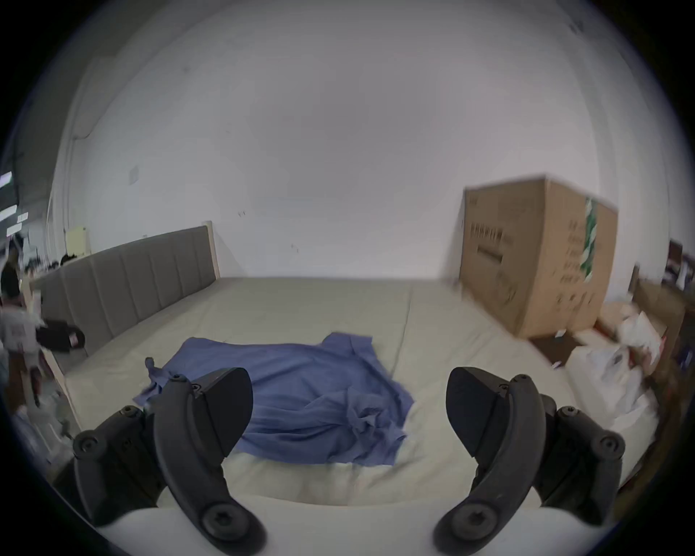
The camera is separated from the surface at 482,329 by 22.7 in.
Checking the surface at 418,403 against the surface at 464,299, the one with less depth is the surface at 418,403.
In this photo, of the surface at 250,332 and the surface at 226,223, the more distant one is the surface at 226,223.
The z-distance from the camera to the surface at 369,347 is 20.7 in.
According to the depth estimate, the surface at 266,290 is 39.5 in from the camera.
